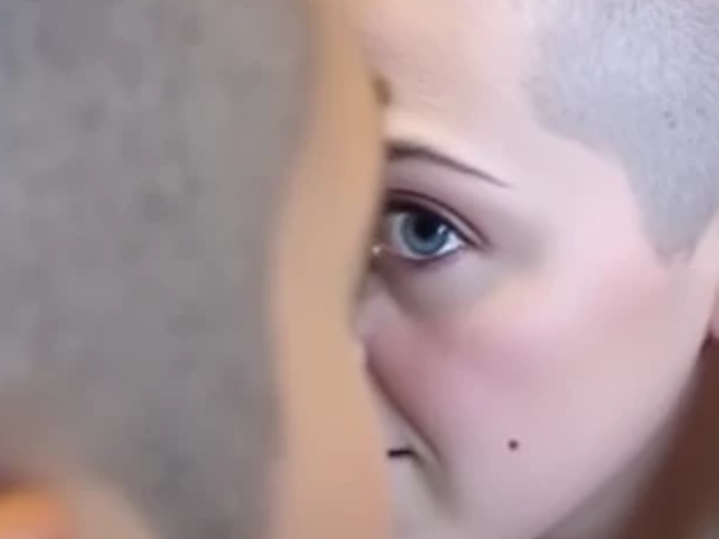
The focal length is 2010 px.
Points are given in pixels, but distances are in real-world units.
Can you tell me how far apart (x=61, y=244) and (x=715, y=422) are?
57 centimetres

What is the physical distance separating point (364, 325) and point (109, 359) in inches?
16.6

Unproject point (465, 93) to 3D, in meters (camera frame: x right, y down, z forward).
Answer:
(0.04, -0.07, 0.77)

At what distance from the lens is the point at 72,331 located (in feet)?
1.15

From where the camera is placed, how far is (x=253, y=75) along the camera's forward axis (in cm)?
38

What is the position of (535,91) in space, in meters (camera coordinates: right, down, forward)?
(0.07, -0.07, 0.77)

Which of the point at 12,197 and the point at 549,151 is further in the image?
the point at 549,151

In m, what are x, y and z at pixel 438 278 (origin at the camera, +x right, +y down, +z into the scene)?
(0.03, 0.00, 0.78)

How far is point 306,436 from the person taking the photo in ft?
1.34

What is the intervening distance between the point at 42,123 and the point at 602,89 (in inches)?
18.3

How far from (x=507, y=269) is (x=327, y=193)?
369 mm

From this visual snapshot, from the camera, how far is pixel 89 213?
350 millimetres

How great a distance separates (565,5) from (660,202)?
0.09 m

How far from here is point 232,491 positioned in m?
0.39

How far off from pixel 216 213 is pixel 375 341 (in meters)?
0.41

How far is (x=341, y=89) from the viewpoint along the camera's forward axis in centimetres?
42

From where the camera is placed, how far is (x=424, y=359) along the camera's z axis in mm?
779

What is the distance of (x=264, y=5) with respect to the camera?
1.28ft

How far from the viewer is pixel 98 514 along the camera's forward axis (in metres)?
0.36

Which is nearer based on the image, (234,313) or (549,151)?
(234,313)
